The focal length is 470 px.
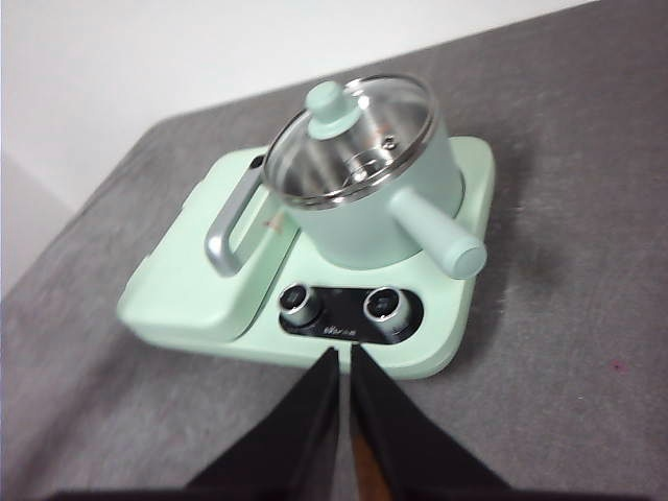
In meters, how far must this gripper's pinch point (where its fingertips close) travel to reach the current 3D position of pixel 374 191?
0.237

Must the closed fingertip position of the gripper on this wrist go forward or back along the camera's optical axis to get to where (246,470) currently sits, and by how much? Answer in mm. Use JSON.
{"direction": "back", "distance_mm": 53}

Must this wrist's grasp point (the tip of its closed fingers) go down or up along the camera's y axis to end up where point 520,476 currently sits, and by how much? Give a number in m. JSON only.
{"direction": "down", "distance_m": 0.119}

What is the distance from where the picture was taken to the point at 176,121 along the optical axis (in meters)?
1.031

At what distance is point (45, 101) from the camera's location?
3.766ft

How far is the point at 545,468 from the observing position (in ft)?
1.002

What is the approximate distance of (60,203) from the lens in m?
1.330

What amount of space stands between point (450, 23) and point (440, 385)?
1.891ft

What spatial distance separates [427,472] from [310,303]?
32.5 cm

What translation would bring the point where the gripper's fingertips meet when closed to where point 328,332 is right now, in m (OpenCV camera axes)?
(-0.013, 0.039, 0.260)

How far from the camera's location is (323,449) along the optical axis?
0.299 feet

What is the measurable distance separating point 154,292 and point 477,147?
0.346 metres

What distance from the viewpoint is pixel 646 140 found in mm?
441

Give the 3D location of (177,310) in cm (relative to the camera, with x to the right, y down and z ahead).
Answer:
(-15.2, 5.7, 43.5)

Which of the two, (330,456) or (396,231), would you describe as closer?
(330,456)

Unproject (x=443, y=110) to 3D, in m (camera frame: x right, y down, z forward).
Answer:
(0.131, -0.181, 0.615)

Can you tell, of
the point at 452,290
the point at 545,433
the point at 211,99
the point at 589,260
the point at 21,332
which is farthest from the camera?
the point at 211,99

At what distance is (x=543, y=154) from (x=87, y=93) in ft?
3.345

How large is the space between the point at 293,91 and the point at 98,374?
0.571 m

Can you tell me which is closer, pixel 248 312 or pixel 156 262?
pixel 248 312

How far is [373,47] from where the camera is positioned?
31.08 inches

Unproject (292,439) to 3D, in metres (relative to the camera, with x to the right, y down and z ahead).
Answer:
(-0.008, 0.032, 0.078)

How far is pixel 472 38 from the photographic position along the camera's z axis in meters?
0.706

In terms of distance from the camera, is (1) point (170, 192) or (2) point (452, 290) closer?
(2) point (452, 290)

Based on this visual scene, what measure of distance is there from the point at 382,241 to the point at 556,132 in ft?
0.838

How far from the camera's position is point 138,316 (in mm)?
458

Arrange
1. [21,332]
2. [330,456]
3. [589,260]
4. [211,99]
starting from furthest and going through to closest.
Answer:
[211,99], [21,332], [589,260], [330,456]
